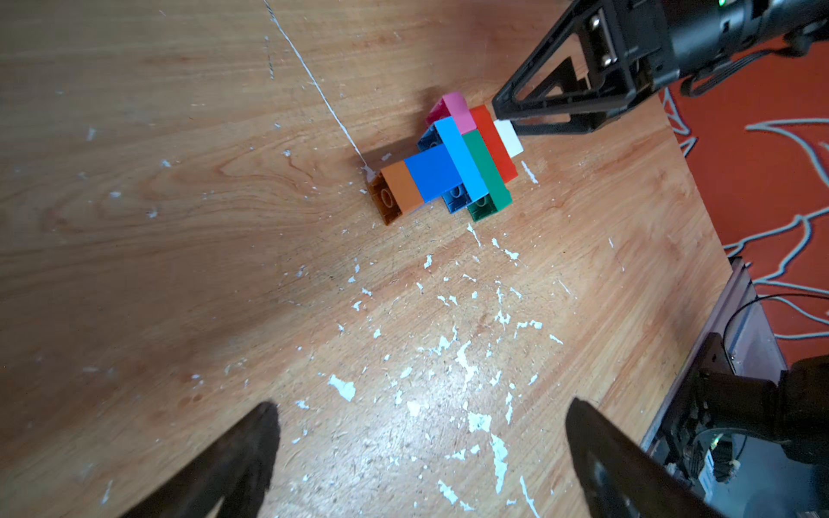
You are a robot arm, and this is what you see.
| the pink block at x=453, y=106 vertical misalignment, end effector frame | 7.9 cm up |
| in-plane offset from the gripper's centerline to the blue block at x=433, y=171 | 1.0 cm right, then 4.2 cm up |
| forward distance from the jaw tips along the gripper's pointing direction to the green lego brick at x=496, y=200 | 15.8 cm |
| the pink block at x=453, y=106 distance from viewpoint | 22.6 cm |
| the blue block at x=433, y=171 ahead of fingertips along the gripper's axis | 14.5 cm |
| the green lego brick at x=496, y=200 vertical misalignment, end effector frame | 1.8 cm up |
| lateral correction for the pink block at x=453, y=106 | Right |
